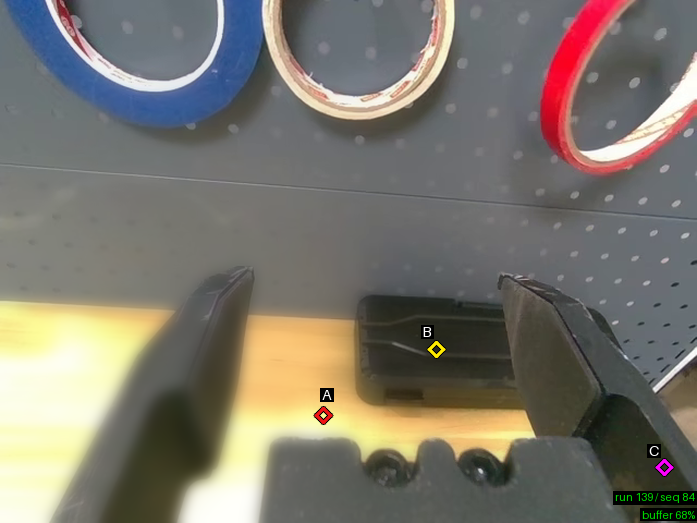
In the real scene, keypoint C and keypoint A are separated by 24.8 centimeters, point to point.
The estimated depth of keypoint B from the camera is 31.1 centimeters.
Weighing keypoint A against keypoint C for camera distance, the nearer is keypoint C.
